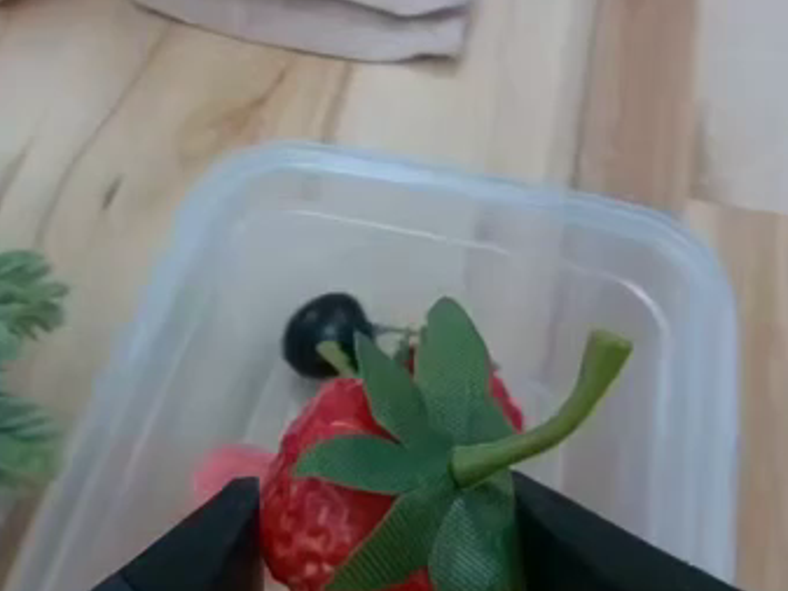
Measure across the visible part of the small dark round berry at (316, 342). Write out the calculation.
Physical size ≈ 2.3 cm
Edge pixels: (286, 361), (362, 315)
Size in pixels = √((362 − 286)² + (361 − 315)²) = 89 px
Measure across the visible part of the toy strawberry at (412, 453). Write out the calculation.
Physical size ≈ 3.0 cm
Edge pixels: (309, 405), (512, 500)
Size in pixels = √((512 − 309)² + (500 − 405)²) = 224 px
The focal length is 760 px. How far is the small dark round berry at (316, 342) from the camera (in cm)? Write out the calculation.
Distance = focal length × physical size / size in pixels = 760 × 2.3 / 89 = 19.6 cm
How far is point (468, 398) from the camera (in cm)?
10.1
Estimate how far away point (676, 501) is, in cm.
14.4
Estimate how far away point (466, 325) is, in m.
0.105
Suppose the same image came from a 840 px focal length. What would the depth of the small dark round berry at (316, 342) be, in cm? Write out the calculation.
Distance = focal length × physical size / size in pixels = 840 × 2.3 / 89 = 21.7 cm
